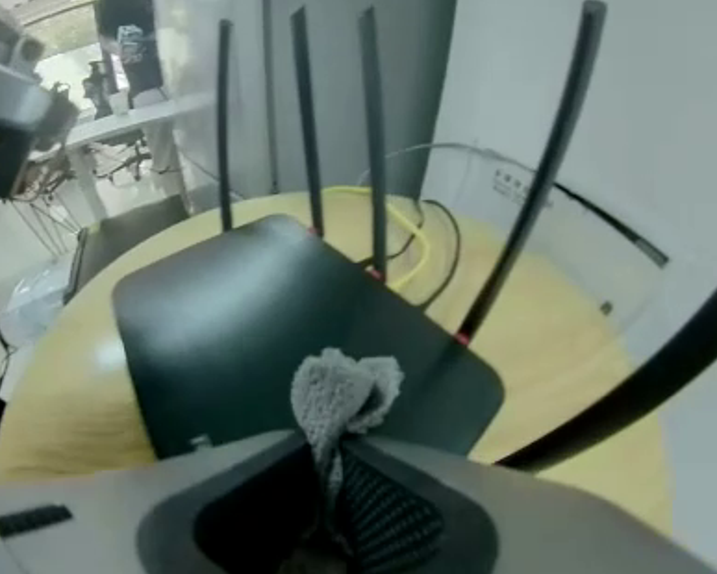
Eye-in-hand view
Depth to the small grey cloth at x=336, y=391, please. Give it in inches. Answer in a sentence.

Seen from the camera, the small grey cloth at x=336, y=391 lies at a depth of 3.9 inches.

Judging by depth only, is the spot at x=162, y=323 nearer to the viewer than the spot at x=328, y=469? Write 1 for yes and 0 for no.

0

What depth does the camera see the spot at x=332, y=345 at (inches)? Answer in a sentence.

Measured from the camera, the spot at x=332, y=345 is 6.4 inches away.

